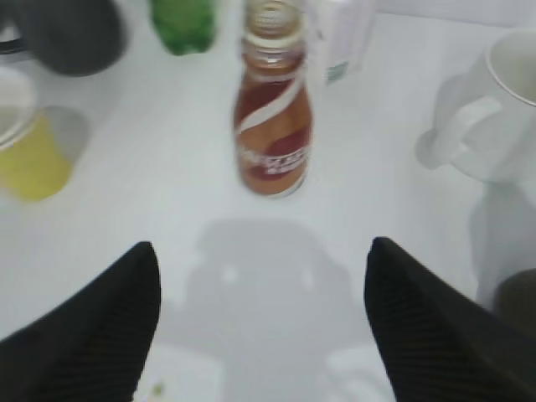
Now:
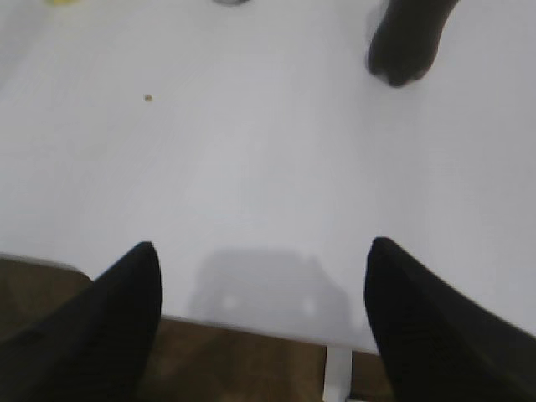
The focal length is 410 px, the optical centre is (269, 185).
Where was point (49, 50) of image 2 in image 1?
[19, 298]
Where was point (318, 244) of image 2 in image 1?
out of view
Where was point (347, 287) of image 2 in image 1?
out of view
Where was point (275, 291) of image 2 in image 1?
out of view
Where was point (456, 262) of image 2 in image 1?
out of view
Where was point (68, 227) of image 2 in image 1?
out of view
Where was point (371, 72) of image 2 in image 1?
hidden
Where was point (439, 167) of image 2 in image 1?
out of view
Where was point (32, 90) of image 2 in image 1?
out of view
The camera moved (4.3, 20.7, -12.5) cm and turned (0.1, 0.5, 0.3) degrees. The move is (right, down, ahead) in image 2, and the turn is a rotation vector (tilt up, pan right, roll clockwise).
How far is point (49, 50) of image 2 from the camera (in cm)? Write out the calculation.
In image 1: (19, 298)
Lens distortion: small
Without the rotation = (19, 298) rotated by (-0.1, -0.5, -0.3) degrees = (15, 301)
Parallax in y = 301 - 50 = 251 px
Pixels from centre = 301 - 185 = 116 px
Depth = (focal length * move down - pixels from centre * move ahead) / parallax = (410 * 20.7 - 116 * (-12.5)) / 251 = (8487 - (-1450)) / 251 = 9937 / 251 = 39.6 cm
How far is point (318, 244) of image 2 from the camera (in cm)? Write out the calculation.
In image 1: out of view, so can't triangulate
Depth ≈ 30.8 cm
